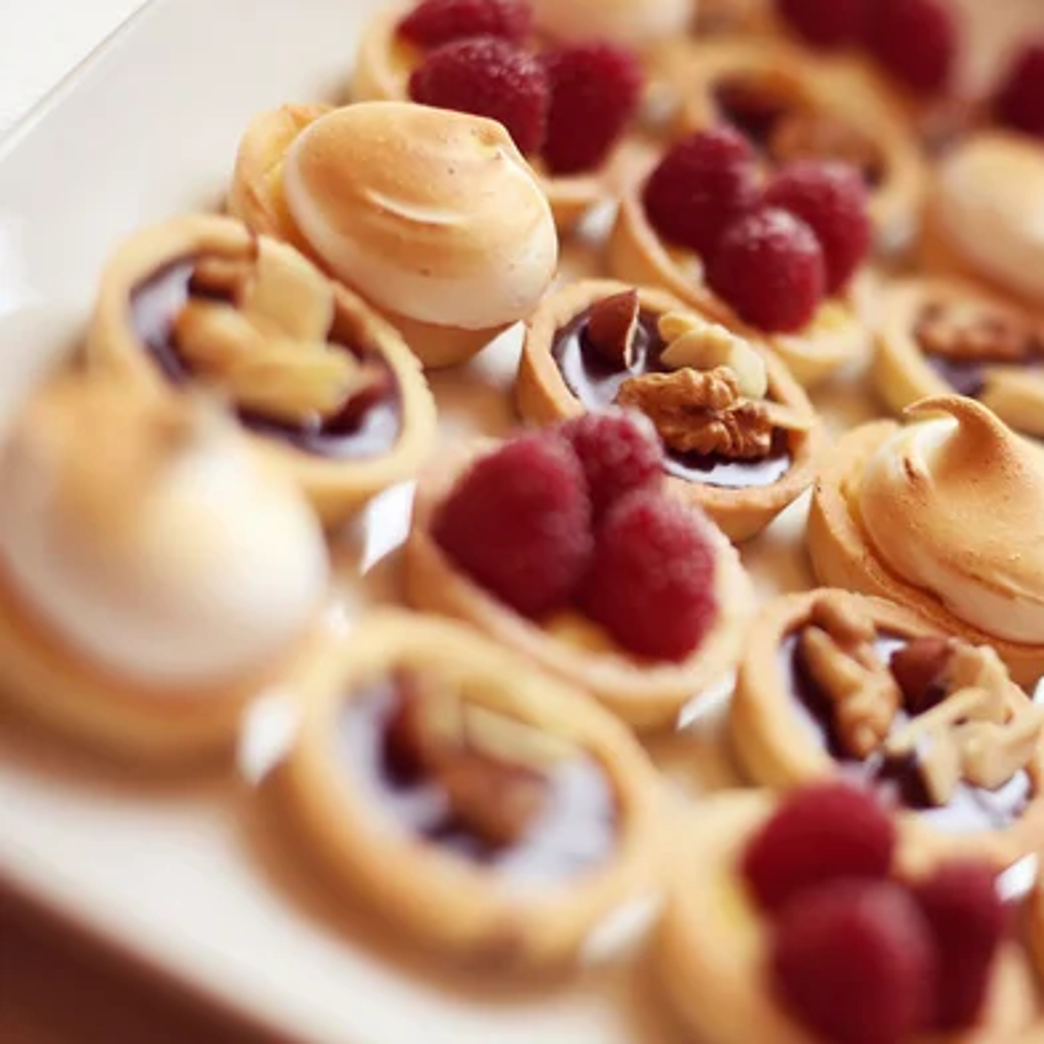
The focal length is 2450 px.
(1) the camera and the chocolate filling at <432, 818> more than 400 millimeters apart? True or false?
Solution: False
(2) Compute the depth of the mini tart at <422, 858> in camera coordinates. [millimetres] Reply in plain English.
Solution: It's roughly 267 millimeters from the lens.
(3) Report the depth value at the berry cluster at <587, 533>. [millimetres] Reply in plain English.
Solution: Maybe 300 millimeters.
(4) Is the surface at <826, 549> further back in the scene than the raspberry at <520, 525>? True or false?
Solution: True
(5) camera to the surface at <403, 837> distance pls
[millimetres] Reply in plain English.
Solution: The surface at <403, 837> sits about 269 millimeters away.
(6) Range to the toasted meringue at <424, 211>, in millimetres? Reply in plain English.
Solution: That's 318 millimeters.
